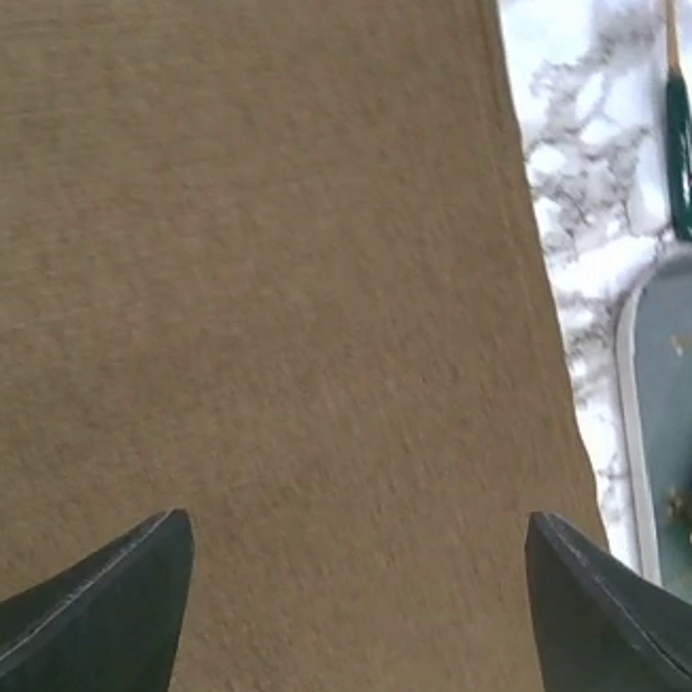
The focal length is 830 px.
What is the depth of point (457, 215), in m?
0.350
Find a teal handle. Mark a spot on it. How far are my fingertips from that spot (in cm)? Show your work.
Where the fingertips would meet: at (356, 531), depth ~ 14.9 cm
Teal handle: at (680, 151), depth ~ 42.1 cm
Ahead = object depth - fingertip depth = 42.1 - 14.9 = 27.2 cm
Right of the fingertips ~ 15.3 cm
Down from the fingertips ~ -15.9 cm
Distance = sqrt(ahead**2 + right**2 + down**2) = sqrt(27.2**2 + 15.3**2 + (-15.9)**2) = 35.0 cm
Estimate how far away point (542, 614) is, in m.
0.138
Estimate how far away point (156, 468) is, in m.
0.282
